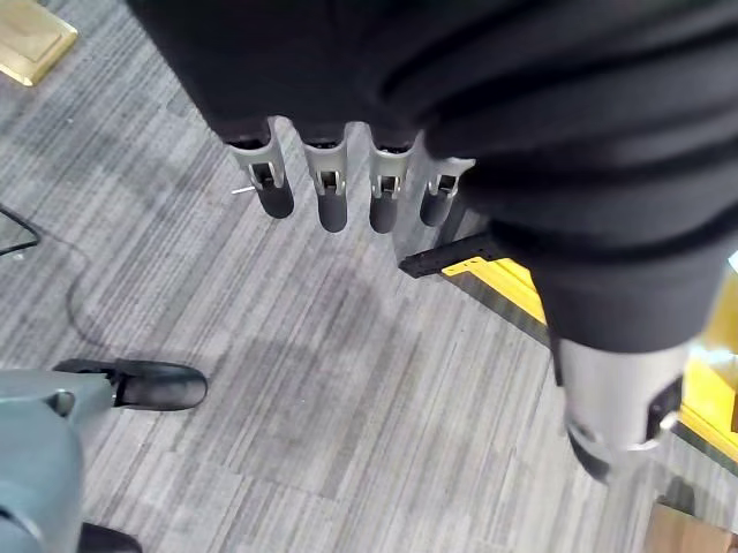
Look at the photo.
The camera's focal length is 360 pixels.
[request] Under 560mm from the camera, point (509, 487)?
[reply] no
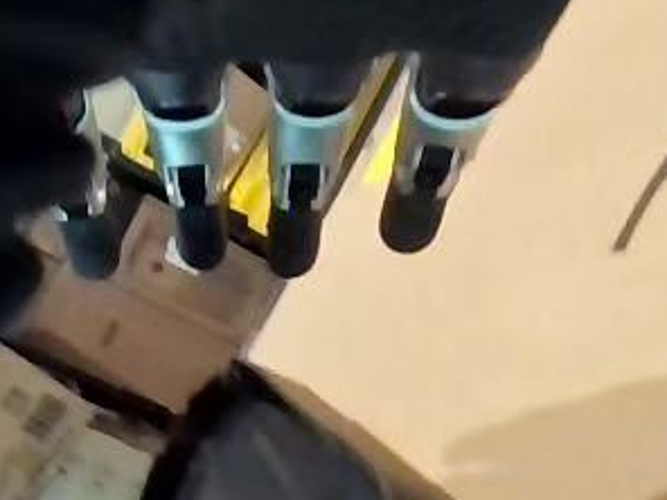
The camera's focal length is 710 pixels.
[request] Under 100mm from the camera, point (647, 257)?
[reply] no
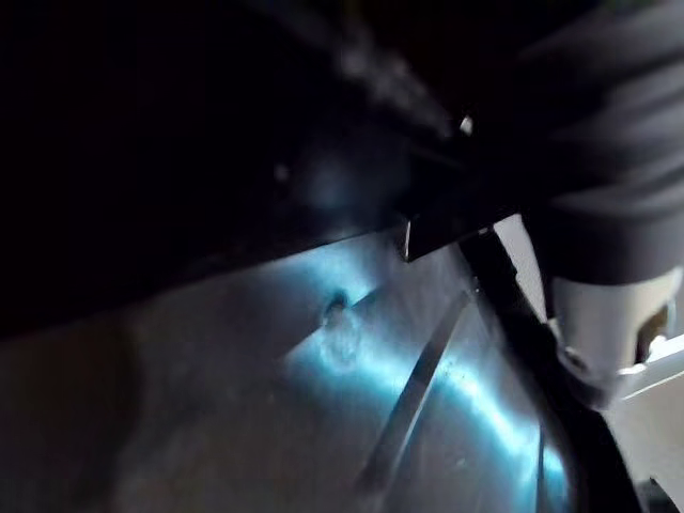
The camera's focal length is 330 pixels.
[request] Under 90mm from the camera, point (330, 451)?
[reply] yes
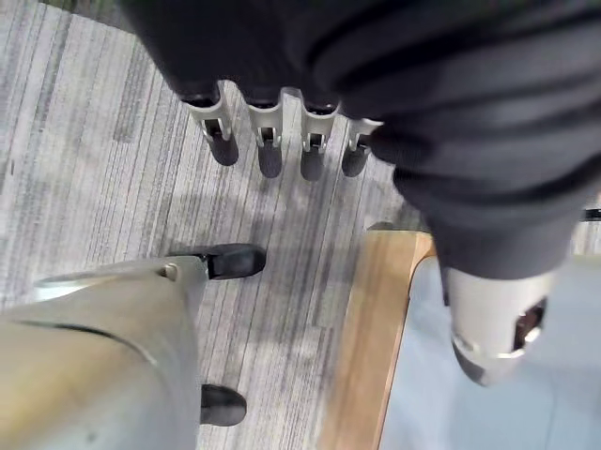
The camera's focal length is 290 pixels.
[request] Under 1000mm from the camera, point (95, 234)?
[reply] yes
